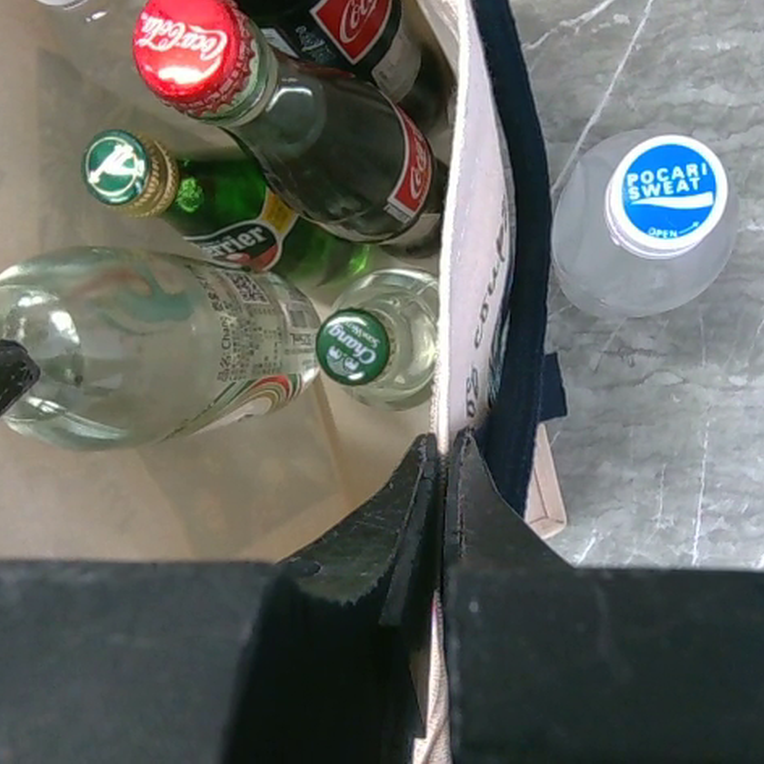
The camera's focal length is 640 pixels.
Q1. The blue-capped bottle seen at (645, 220): nearer than 6 inches to the end effector's fingertips? Answer yes or no.
A1. Yes

Q2. How far apart are the jaw tips and the green bottle seen at (217, 198) (inches)?
A2. ~6.3 inches

